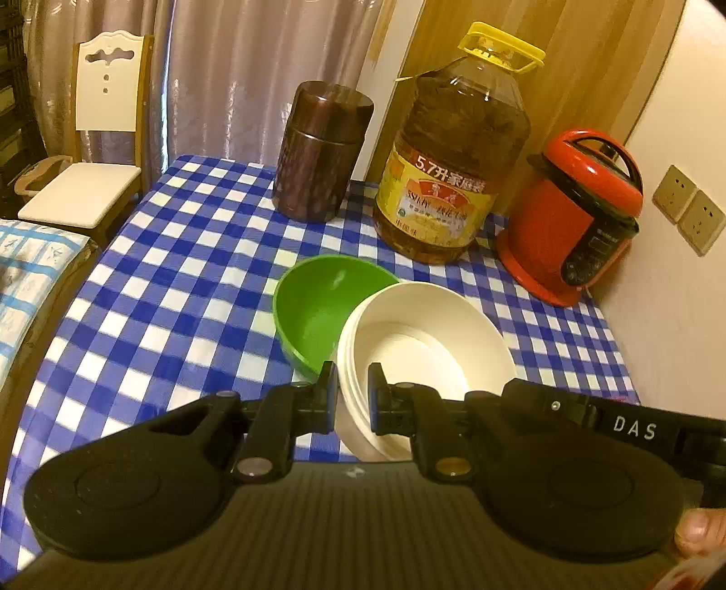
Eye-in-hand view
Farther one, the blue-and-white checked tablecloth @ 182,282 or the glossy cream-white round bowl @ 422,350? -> the blue-and-white checked tablecloth
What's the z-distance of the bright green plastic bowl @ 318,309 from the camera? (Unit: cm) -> 36.3 cm
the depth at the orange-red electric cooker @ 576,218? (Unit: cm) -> 41.8 cm
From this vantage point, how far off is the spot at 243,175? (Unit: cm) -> 54.9 cm
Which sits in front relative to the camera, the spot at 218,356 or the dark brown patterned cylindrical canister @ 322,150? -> the spot at 218,356
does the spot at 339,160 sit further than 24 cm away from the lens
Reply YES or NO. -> YES
